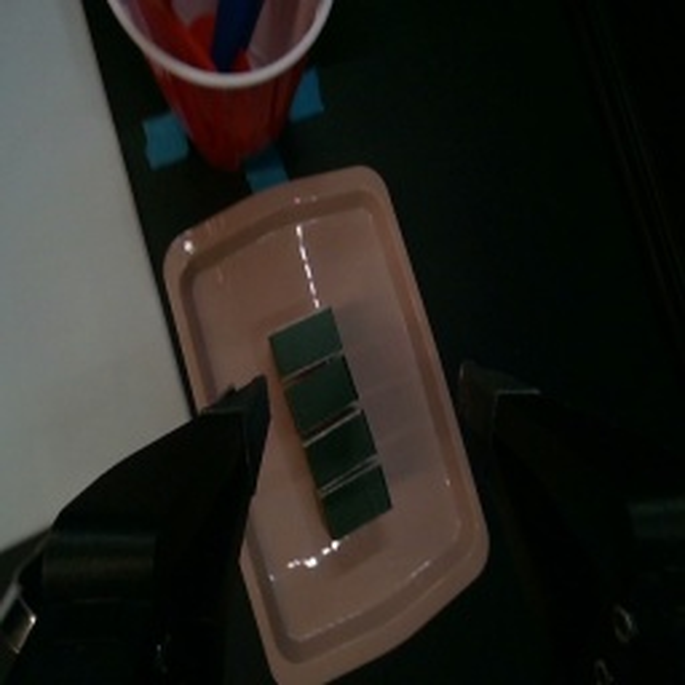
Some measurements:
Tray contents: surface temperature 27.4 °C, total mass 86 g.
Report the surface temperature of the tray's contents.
27.4 °C
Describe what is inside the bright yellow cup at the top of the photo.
The cup at the top is red with a white rim, not yellow, and it holds some red and blue objects.
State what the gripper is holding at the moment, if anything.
The gripper isn't holding anything; its jaws are open.
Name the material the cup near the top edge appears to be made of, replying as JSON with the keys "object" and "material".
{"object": "cup", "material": "plastic"}
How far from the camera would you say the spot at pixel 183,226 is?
Estimated at 26.8 cm.
